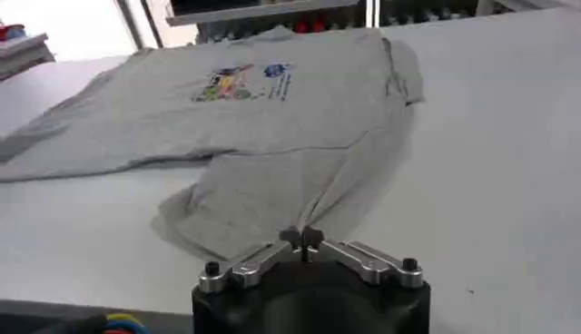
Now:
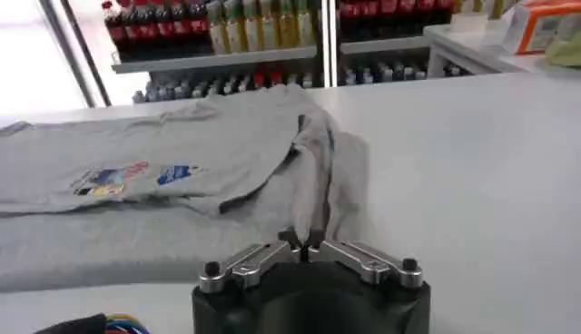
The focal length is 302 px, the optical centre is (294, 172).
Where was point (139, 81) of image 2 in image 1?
[188, 34]
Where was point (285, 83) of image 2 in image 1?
[328, 29]
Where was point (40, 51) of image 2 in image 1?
[100, 6]
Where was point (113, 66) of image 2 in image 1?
[167, 19]
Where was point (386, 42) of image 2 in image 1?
out of view
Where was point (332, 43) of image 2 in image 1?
out of view
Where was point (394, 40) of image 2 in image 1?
out of view
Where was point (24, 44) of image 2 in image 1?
out of view
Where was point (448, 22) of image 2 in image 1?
out of view
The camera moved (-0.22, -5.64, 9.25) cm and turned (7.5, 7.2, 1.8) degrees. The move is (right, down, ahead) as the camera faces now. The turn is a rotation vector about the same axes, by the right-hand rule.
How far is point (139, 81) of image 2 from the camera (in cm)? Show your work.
Match in image 1: (188, 34)
Lens distortion: small
Without the rotation = (188, 34) rotated by (-7.5, -7.2, -1.8) degrees = (146, 77)
Parallax in x = 146 − 139 = 7 px, too small to triangulate
Depth ≈ 197.7 cm
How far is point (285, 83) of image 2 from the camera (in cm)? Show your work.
Match in image 1: (328, 29)
Lens distortion: small
Without the rotation = (328, 29) rotated by (-7.5, -7.2, -1.8) degrees = (285, 75)
Parallax in y = 75 − 83 = -8 px, too small to triangulate
Depth ≈ 134.2 cm
